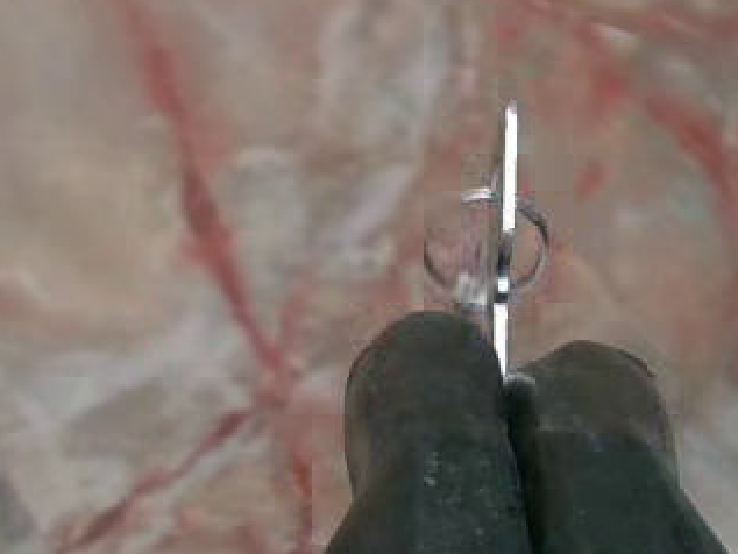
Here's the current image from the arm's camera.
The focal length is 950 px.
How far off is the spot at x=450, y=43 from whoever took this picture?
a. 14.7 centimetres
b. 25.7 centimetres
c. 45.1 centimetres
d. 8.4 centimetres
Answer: c
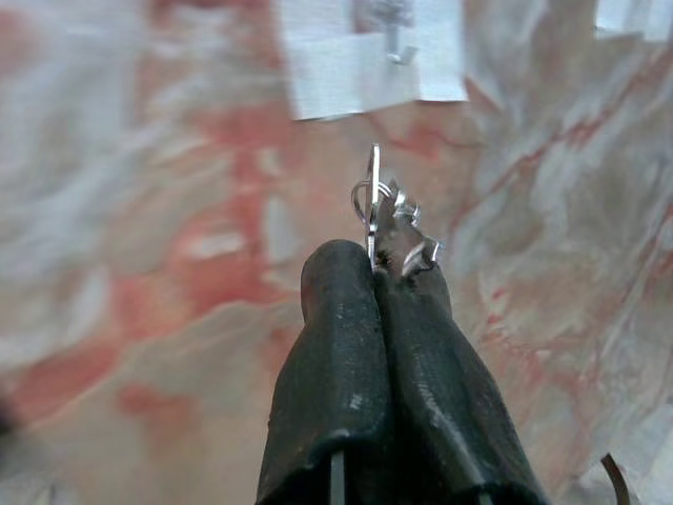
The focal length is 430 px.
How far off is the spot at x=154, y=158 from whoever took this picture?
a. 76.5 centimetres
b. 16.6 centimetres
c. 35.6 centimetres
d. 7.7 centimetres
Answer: b
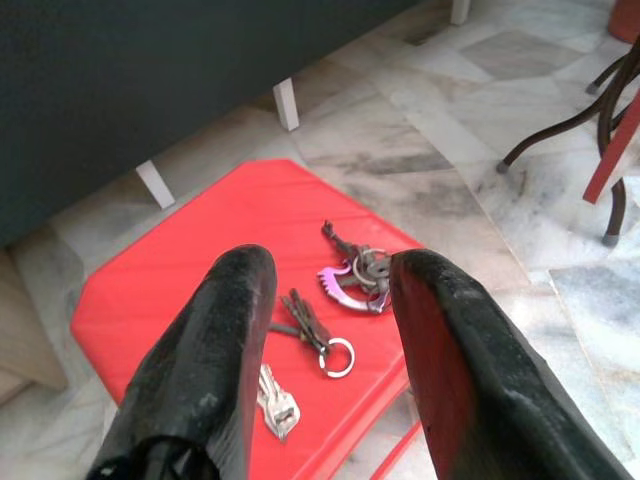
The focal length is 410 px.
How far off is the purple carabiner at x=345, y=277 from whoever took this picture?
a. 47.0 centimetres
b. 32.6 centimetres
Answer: b
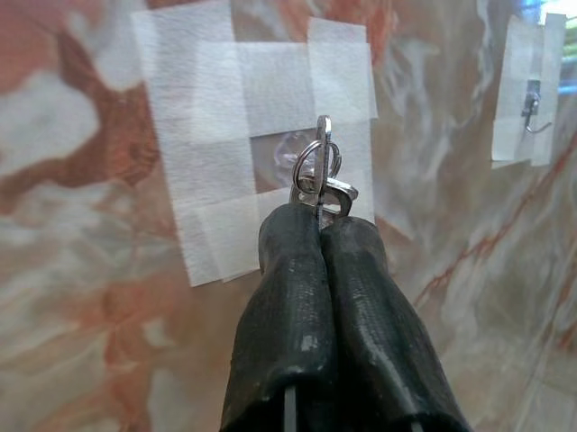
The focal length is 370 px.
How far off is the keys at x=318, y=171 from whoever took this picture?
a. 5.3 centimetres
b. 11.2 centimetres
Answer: b
